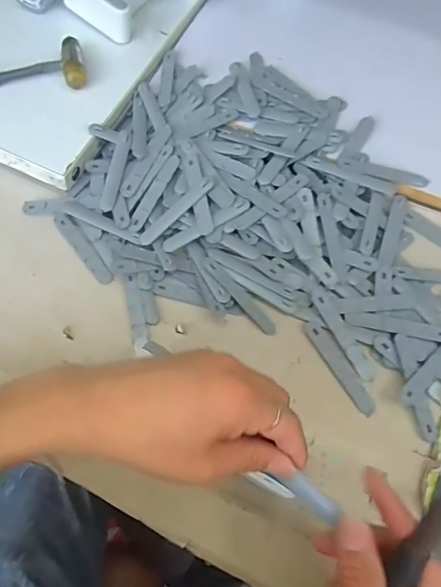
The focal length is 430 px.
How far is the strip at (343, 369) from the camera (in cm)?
40.7
